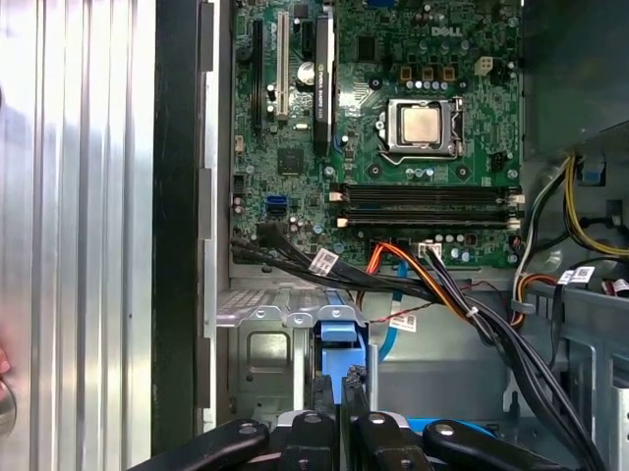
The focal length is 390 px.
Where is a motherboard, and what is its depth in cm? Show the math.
Position in the image: (376, 107)
Edges: (234, 133), (519, 133)
Apparent size = 519 - 234 = 285 px
Actual size ~ 24.2 cm
Depth = focal length * actual size / apparent size = 390 * 24.2 / 285 = 33.1 cm
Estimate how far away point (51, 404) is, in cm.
34.0
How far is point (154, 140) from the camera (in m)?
0.17
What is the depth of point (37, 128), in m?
0.34
